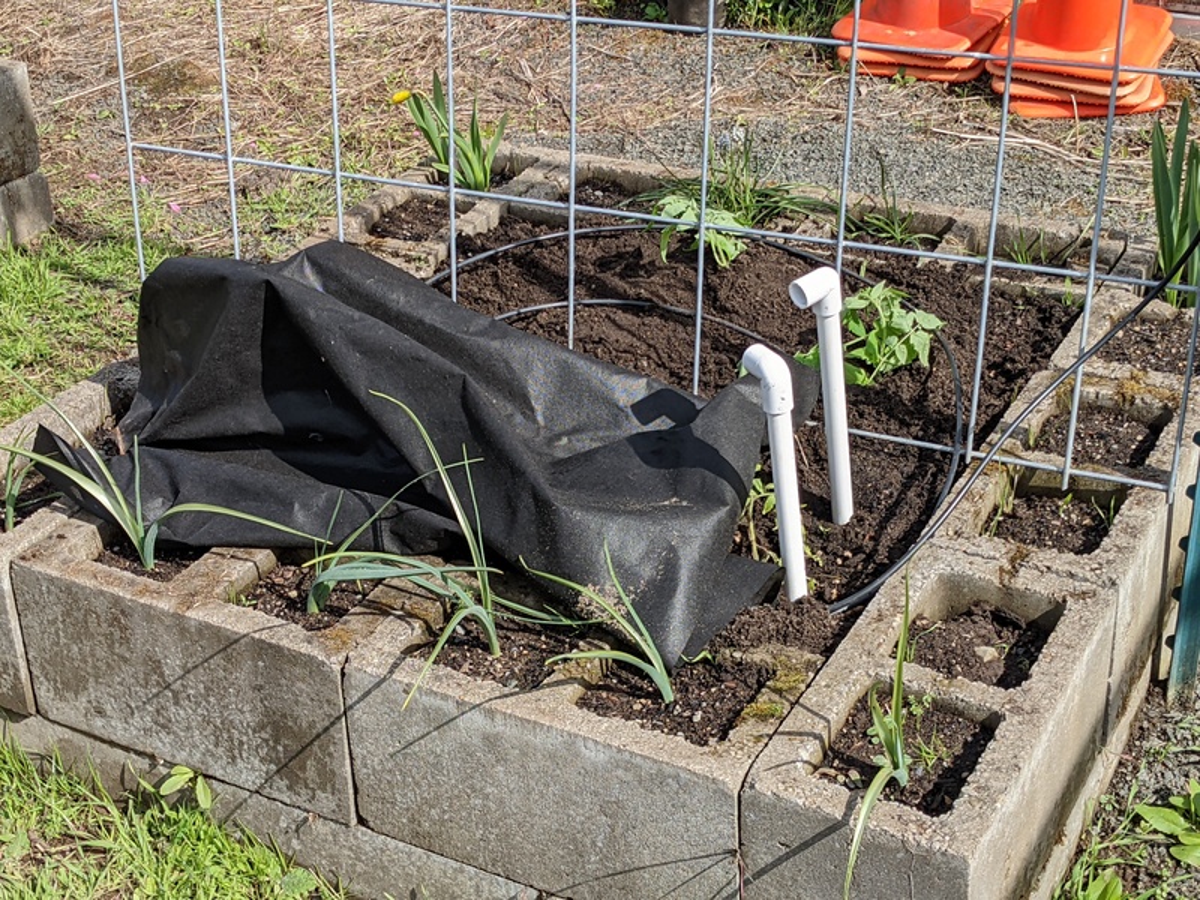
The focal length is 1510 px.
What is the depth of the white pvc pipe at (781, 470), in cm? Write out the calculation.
Edge pixels: (757, 343), (807, 594)
True size ≈ 39.9 cm
Size in the image = √((807 − 757)² + (594 − 343)²) = 256 px
Distance from the camera = focal length × true size ÷ size in the image = 1510 × 39.9 ÷ 256 = 235.3 cm
